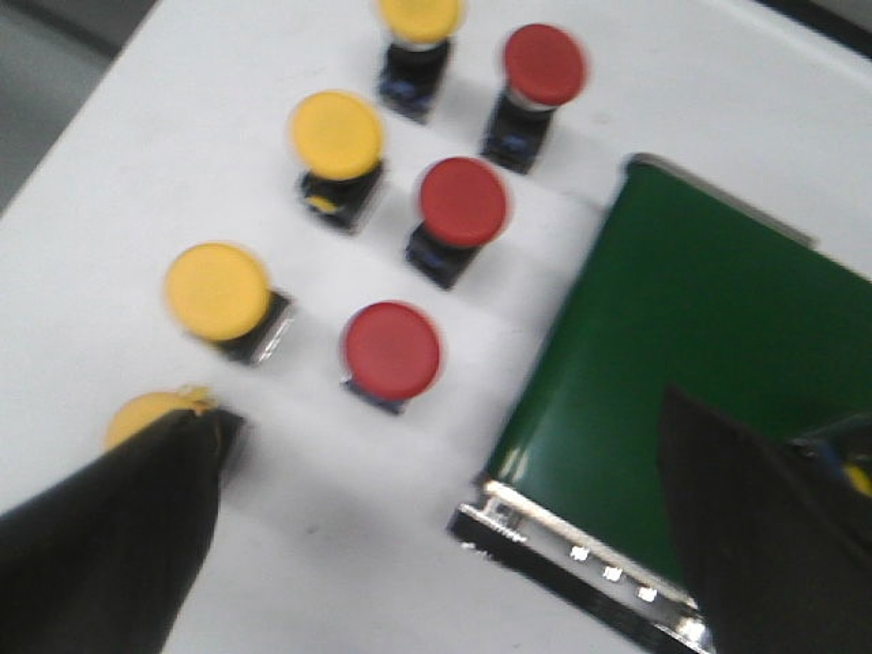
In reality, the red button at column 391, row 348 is 3.6 cm wide.
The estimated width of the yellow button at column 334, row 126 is 3.6 cm.
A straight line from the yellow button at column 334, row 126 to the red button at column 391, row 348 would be 9.3 cm long.
